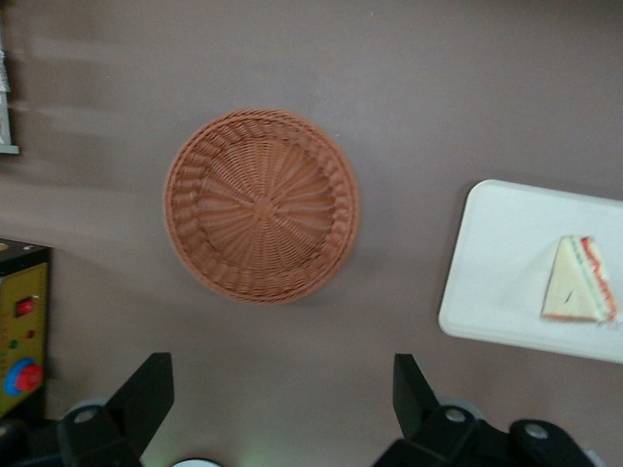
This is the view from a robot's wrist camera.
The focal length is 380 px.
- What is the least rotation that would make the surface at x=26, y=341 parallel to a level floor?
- 88°
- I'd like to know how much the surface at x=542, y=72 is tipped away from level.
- 0°
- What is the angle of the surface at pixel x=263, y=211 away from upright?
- 89°
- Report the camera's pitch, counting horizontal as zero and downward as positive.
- 80°
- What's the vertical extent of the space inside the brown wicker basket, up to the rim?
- 0.048 meters
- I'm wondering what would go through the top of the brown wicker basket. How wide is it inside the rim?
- 0.273 meters
